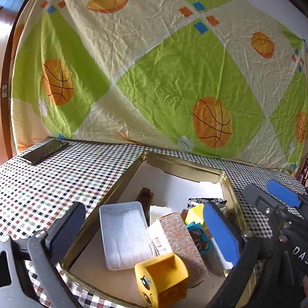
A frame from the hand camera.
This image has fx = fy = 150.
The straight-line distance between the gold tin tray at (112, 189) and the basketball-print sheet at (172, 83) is 327 millimetres.
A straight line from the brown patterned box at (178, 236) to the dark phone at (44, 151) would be 402 millimetres long.
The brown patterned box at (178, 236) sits 113 millimetres from the camera.
